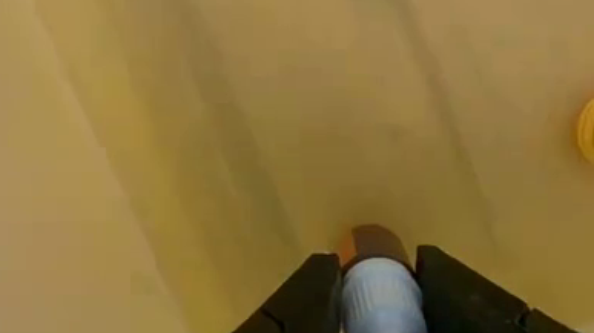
<question>how far the small orange bottle @ 376,304 from pixel 498,235
[centimetres] Return JSON.</question>
<answer>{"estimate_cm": 5.1}</answer>
<question>Looking at this photo, what's the depth of pixel 358,184? [centimetres] Return JSON.</question>
<answer>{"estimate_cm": 12.2}</answer>
<question>I need to know: is pixel 498,235 nearer the camera than the small orange bottle @ 376,304 is? Return JSON.</question>
<answer>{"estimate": false}</answer>
<question>What's the distance to pixel 207,11 from the camera position? [centimetres] Return JSON.</question>
<answer>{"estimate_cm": 12.1}</answer>
<question>From the camera, how far is pixel 533,11? [centimetres] Return JSON.</question>
<answer>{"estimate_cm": 11.2}</answer>
